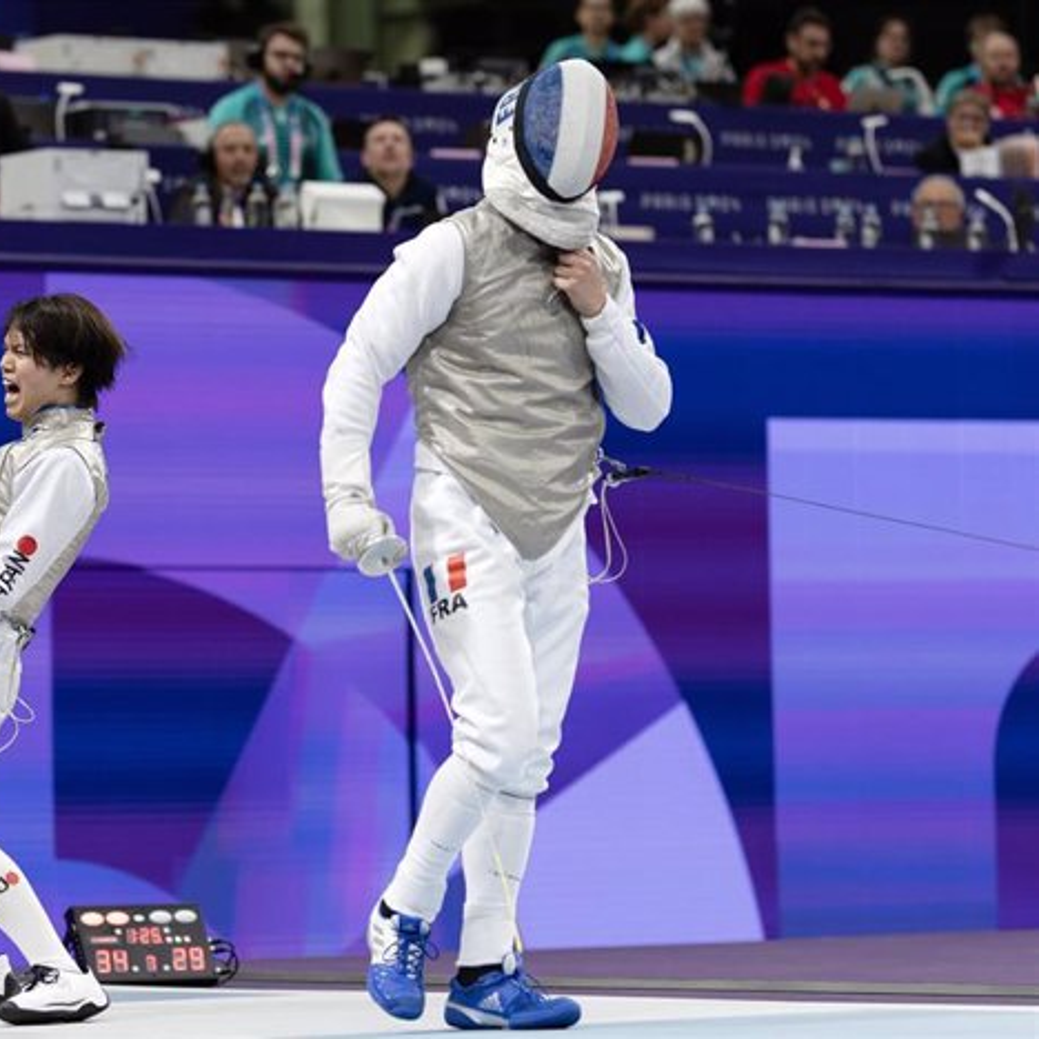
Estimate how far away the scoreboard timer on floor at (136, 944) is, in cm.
1169.5
